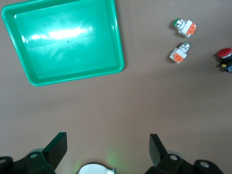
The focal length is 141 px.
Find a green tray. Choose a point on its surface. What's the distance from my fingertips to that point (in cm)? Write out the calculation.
Where the fingertips would meet: at (108, 141), depth ≈ 16.4 cm
Green tray: at (119, 54), depth ≈ 44.7 cm
Ahead = object depth - fingertip depth = 44.7 - 16.4 = 28.3 cm
Right of the fingertips ≈ 1.9 cm
Down from the fingertips ≈ -17.0 cm
Straight-line distance = sqrt(ahead^2 + right^2 + down^2) = sqrt(28.3^2 + 1.9^2 + (-17.0)^2) = 33.1 cm
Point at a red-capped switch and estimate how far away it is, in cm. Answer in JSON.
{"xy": [225, 54], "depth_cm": 44.0}
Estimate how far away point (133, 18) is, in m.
0.433
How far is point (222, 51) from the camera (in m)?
0.453
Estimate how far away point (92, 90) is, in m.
0.518
